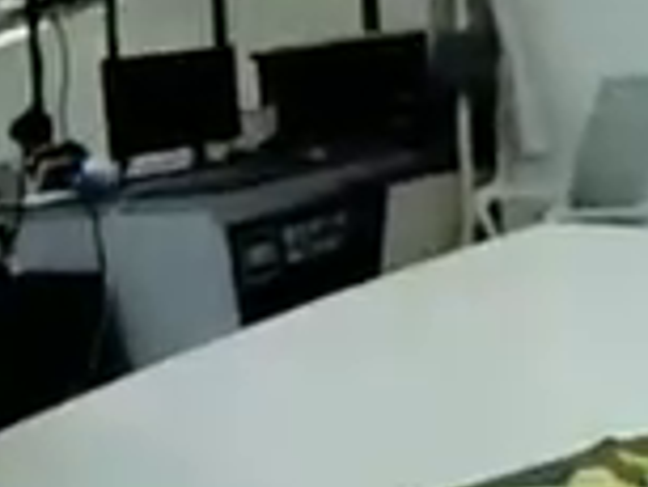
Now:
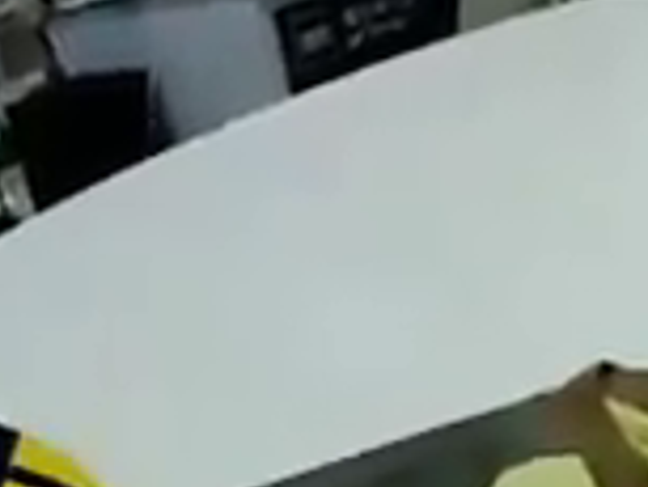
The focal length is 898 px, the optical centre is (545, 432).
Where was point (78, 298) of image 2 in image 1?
[231, 419]
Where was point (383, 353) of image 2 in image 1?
[474, 444]
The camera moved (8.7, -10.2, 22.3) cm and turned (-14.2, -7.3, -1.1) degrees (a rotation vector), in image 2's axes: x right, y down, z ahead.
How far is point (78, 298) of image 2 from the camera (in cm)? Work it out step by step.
In image 1: (231, 419)
Lens distortion: too large to triangulate
Depth by eye ≈ 40.0 cm
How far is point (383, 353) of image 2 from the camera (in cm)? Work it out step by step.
In image 1: (474, 444)
Lens distortion: small
Without the rotation = (474, 444) rotated by (14.2, 7.3, 1.1) degrees = (591, 217)
Parallax in x = 591 - 383 = 208 px
Pixels from centre = 591 - 545 = 46 px
Depth = (focal length * move right - pixels from centre * move ahead) / parallax = (898 * 8.7 - 46 * 22.3) / 208 = (7812.6 - 1025.8) / 208 = 6786.8 / 208 = 32.6 cm
